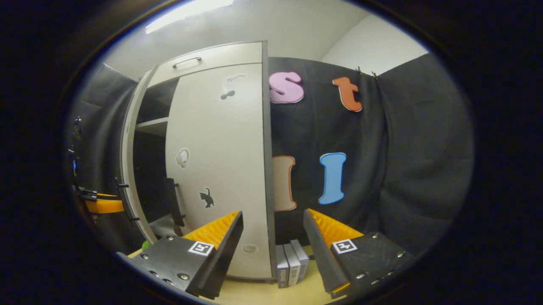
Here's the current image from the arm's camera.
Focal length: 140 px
Query: Give the depth of the spot at pixel (x=238, y=226) relative to the camera.
[1] 123 mm
[2] 209 mm
Result: [1] 123 mm
Query: What's the depth to the spot at pixel (x=252, y=59)?
[1] 289 mm
[2] 434 mm
[3] 192 mm
Result: [1] 289 mm
Query: How far is the spot at pixel (x=361, y=220) from me, looking through this camera?
[1] 653 mm
[2] 993 mm
Result: [1] 653 mm
Query: Work out how far the spot at pixel (x=337, y=227) is from the spot at pixel (x=200, y=195).
[1] 277 mm
[2] 531 mm
Result: [1] 277 mm
Query: Compared with the spot at pixel (x=200, y=195), is the spot at pixel (x=378, y=174) closer to the camera?
[1] Yes
[2] No
Result: [2] No
Query: Could you estimate how far the spot at pixel (x=337, y=227) is from the camera?
[1] 63 mm
[2] 42 mm
[3] 28 mm
[4] 95 mm
Result: [4] 95 mm
